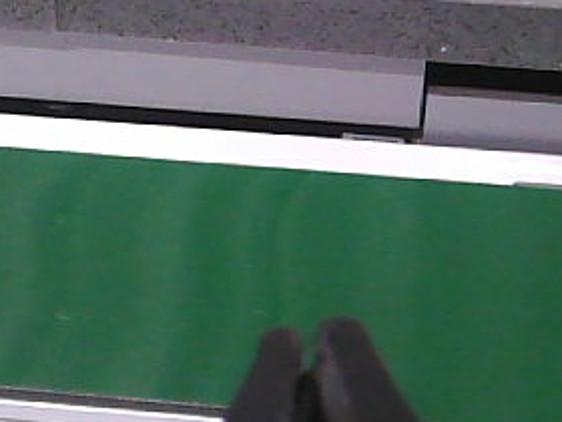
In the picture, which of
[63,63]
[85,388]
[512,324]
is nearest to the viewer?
[85,388]

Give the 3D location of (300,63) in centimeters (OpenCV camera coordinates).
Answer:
(1.1, -8.9, 58.8)

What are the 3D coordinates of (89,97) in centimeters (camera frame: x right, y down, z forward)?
(-11.9, -7.1, 61.4)

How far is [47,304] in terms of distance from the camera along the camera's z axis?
33.1 centimetres

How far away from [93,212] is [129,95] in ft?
0.792

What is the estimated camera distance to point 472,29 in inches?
21.91

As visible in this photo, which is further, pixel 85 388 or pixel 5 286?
pixel 5 286

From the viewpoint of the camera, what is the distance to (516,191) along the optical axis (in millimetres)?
405

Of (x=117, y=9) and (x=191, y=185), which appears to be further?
(x=117, y=9)

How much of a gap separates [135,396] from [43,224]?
0.341 feet

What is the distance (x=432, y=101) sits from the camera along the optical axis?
0.598 meters

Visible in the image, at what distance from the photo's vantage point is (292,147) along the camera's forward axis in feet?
1.936

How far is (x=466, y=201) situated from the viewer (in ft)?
1.303

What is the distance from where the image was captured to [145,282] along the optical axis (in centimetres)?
34.4

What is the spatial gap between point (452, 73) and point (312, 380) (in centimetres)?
51.2

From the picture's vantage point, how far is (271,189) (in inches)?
15.77

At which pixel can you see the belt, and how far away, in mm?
(169, 276), 347 mm

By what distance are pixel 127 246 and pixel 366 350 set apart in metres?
0.267
